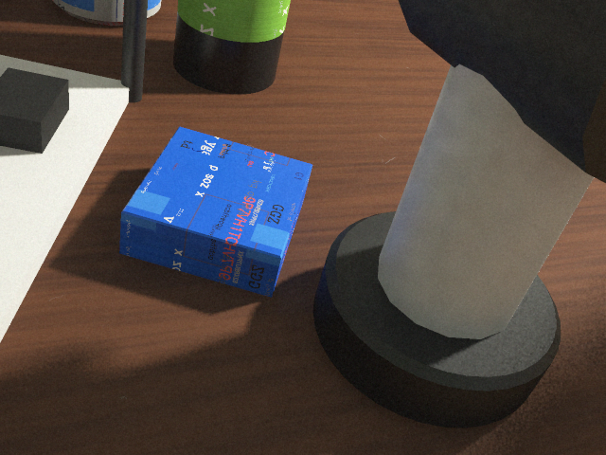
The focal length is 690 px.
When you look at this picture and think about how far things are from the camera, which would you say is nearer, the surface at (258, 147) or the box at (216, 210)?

box at (216, 210)

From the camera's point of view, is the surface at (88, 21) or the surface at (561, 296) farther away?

surface at (88, 21)

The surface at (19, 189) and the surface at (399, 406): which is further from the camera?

surface at (19, 189)

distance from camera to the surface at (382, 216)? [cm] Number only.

35.1

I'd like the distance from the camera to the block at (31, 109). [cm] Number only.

36.7

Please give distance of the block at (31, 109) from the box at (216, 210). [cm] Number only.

12.0

